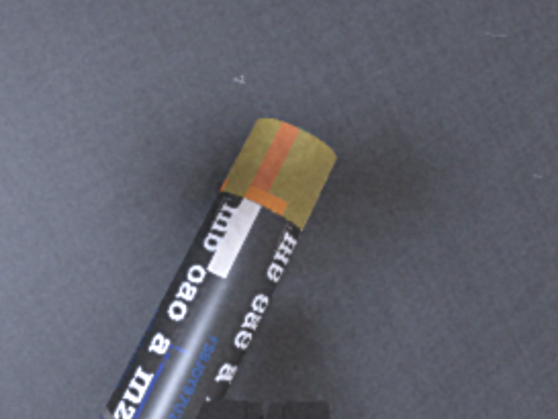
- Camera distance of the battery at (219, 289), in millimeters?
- 133 mm
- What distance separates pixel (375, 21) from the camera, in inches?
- 6.6 in
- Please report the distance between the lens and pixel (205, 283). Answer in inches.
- 5.3 in
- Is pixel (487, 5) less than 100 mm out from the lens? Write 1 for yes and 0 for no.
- 0
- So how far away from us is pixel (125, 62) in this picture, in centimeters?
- 14.8 cm
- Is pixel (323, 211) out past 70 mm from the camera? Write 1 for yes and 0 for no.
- 1
